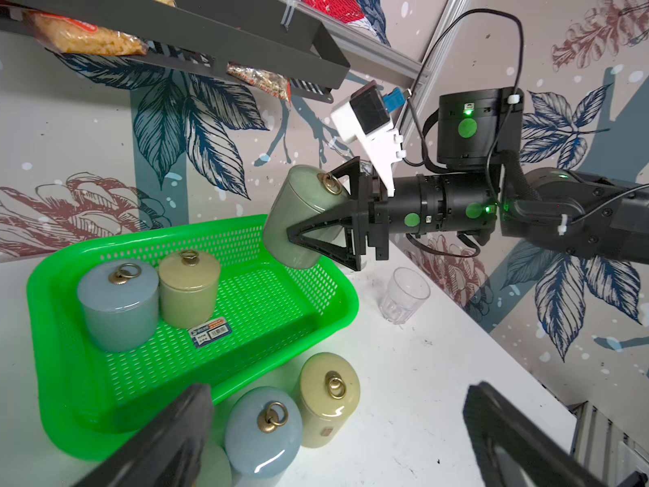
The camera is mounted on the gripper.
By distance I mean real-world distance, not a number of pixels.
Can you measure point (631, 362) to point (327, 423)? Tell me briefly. Somewhere around 65.2 cm.
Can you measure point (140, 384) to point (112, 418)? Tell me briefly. Somewhere around 4.0 cm.
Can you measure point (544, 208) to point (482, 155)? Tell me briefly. Somewhere around 6.5 cm.
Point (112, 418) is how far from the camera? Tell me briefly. Somewhere near 32.9 cm.
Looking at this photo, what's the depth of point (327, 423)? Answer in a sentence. I'd say 31.6 cm.
